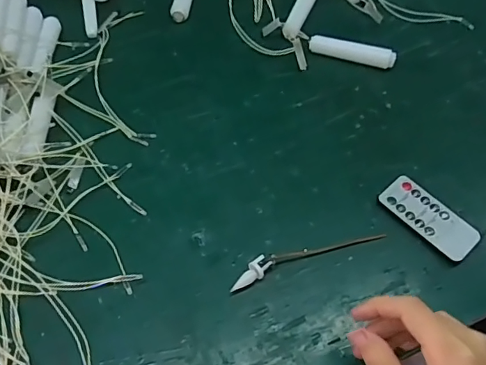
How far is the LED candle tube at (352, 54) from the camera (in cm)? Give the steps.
Opposite edges: (308, 42), (395, 60)
True span across the line of sight ≈ 9.4 cm
Apparent span = √((395 - 308)² + (60 - 42)²) = 89 px
Focal length ≈ 490 px
Depth = focal length · true span / apparent span = 490 · 9.4 / 89 = 51.8 cm
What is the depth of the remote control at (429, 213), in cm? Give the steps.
Opposite edges: (389, 185), (471, 249)
True span across the line of sight ≈ 9.0 cm
Apparent span = √((471 - 389)² + (249 - 185)²) = 104 px
Depth = focal length · true span / apparent span = 490 · 9.0 / 104 = 42.4 cm
